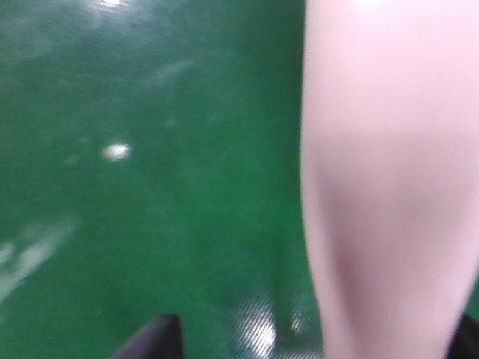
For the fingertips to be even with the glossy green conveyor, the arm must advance 4.3cm.
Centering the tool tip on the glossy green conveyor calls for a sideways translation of 4.6cm to the left.
